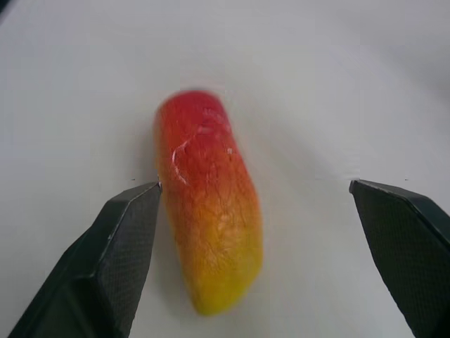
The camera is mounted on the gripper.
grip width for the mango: 0.049 m
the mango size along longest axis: 0.118 m
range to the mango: 0.130 m
